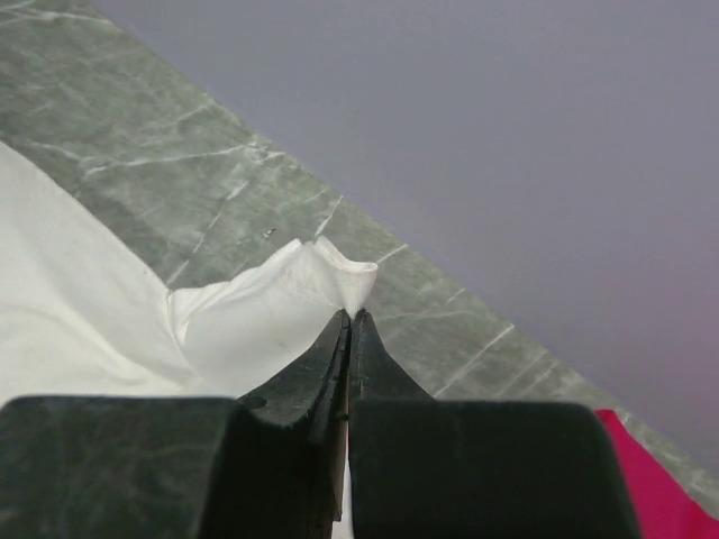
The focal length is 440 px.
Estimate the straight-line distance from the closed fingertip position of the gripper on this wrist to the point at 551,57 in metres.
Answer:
0.216

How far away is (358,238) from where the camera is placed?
49.4cm

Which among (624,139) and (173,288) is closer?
(624,139)

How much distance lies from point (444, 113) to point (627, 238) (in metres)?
0.166

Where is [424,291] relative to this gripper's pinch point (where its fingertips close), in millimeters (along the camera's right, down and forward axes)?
(66, 8, 339)

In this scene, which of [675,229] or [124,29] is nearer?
[675,229]

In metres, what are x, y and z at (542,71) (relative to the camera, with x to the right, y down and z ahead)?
(0.107, -0.121, 0.271)

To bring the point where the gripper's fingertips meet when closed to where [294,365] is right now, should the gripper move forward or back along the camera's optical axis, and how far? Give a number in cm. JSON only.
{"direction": "back", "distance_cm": 5.2}

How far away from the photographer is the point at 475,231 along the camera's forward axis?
0.425 metres

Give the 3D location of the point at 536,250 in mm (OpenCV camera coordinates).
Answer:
(150, -14, 394)

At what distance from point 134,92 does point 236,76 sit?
0.417ft

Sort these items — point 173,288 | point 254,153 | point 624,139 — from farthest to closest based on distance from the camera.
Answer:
1. point 254,153
2. point 173,288
3. point 624,139

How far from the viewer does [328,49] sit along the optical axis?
36.5 centimetres

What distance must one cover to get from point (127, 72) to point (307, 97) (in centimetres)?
24.0

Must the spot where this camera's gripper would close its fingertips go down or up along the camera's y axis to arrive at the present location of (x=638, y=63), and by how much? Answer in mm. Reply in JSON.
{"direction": "up", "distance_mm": 129}

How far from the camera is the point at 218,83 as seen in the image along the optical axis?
503mm

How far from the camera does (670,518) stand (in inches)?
14.42

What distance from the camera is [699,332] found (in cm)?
35.2

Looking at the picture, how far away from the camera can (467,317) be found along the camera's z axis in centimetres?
48.8

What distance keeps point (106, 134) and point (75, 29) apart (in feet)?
0.493

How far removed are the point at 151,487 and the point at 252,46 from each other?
1.516 feet

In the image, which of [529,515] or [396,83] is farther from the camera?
[396,83]

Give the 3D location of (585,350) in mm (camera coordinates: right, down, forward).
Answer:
(227, 88, 459)

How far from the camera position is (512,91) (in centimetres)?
29.3

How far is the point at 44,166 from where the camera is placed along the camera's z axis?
44.5cm

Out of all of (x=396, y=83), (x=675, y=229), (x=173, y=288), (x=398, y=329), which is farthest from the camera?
(x=398, y=329)

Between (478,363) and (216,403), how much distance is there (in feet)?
1.526
